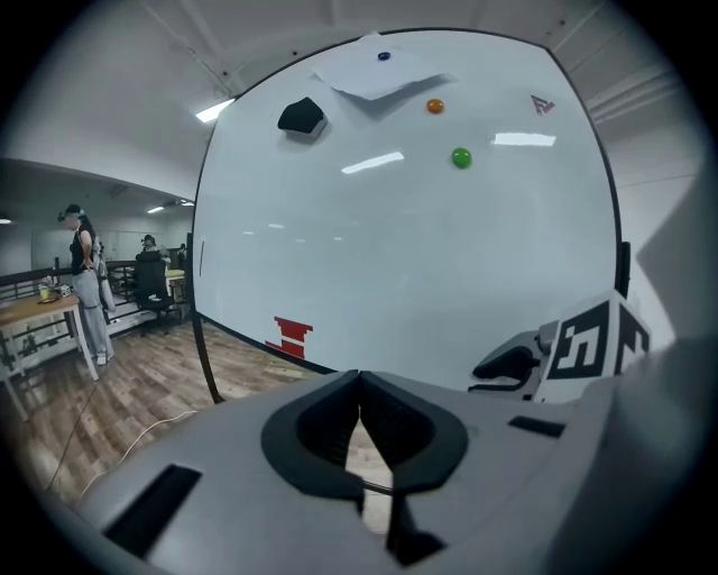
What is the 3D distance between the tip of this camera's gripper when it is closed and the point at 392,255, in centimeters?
18.7

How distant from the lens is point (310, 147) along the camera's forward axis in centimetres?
28.4

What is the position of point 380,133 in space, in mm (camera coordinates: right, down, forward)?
(38, -273, 236)

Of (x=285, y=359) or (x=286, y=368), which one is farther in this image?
(x=286, y=368)

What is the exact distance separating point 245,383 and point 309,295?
1603 millimetres

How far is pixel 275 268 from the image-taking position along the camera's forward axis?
1.128 feet

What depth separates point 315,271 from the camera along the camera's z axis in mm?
309

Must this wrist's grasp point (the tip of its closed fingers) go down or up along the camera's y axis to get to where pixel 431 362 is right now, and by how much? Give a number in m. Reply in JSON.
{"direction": "down", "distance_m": 0.069}

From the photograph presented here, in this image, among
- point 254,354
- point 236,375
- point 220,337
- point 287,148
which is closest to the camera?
point 287,148

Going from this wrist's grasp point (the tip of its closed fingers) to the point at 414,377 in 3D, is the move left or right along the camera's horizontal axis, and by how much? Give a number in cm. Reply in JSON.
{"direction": "right", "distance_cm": 8.8}

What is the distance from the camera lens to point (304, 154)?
0.951 feet

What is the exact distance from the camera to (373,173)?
25.2 cm

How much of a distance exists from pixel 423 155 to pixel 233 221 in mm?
474

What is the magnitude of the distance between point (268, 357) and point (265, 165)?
1876 millimetres

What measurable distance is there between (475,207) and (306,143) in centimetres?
34.6

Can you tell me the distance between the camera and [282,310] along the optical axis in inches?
13.78

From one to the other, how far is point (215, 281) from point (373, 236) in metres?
0.513

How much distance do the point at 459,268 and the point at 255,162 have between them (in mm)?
526

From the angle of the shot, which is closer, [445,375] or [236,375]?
[445,375]

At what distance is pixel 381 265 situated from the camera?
266 mm

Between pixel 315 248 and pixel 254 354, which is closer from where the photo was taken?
pixel 315 248

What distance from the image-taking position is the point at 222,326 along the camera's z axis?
46.1 centimetres

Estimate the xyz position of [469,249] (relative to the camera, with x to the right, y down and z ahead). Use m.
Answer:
(0.160, -0.056, 0.218)

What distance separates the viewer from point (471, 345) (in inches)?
9.05

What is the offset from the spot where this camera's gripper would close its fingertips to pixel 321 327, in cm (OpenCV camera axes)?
(-8.1, 2.2, 20.9)

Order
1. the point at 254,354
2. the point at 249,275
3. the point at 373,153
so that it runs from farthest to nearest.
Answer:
the point at 254,354, the point at 249,275, the point at 373,153

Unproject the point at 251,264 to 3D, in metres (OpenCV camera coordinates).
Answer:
(-0.261, -0.058, 0.371)
